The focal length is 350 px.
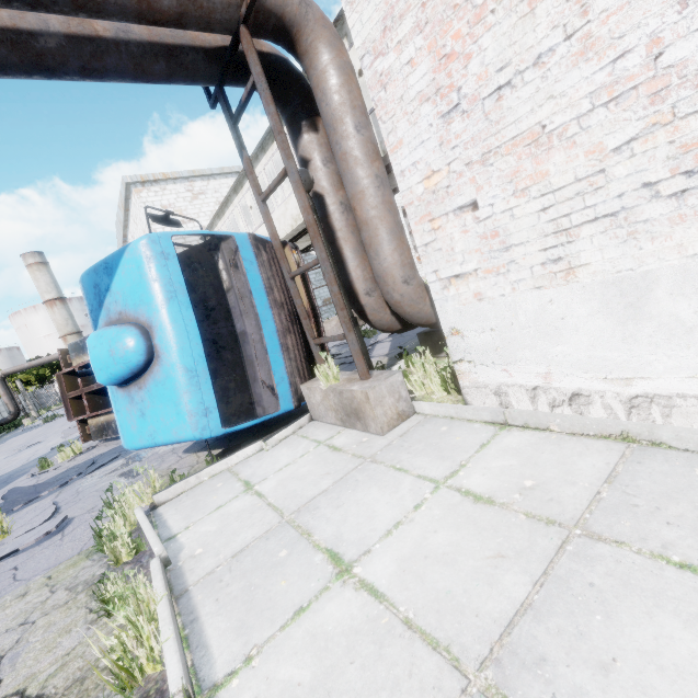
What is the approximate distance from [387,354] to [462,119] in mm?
5840

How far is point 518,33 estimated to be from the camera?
237 centimetres

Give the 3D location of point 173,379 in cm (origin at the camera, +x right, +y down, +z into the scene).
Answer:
(-228, 40, 454)

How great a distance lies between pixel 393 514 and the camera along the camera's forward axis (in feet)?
8.89

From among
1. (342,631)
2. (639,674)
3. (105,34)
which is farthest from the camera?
(105,34)

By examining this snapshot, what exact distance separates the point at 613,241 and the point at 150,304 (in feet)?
16.0

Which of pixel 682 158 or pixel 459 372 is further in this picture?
pixel 459 372

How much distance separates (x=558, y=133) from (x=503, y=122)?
425mm

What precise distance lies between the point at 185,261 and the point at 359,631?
232 inches

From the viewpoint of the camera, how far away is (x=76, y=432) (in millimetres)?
13863

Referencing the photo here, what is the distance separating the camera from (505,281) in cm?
308

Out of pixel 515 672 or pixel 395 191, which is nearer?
pixel 515 672

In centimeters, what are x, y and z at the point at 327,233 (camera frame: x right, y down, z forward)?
(-34, -175, 532)

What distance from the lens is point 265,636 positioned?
6.75ft

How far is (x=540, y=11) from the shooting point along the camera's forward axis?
224 cm

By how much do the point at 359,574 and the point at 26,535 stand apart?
5.42 meters

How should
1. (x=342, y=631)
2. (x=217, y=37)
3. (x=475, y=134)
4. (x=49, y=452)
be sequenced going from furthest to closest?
1. (x=49, y=452)
2. (x=217, y=37)
3. (x=475, y=134)
4. (x=342, y=631)

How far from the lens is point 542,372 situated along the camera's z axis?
3124mm

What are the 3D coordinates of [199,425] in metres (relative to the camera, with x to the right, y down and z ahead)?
(-1.95, 1.00, 4.57)

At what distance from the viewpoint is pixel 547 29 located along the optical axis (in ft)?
7.37

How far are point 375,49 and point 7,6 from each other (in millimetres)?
3069

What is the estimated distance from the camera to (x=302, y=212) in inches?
163

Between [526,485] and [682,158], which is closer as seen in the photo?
[682,158]
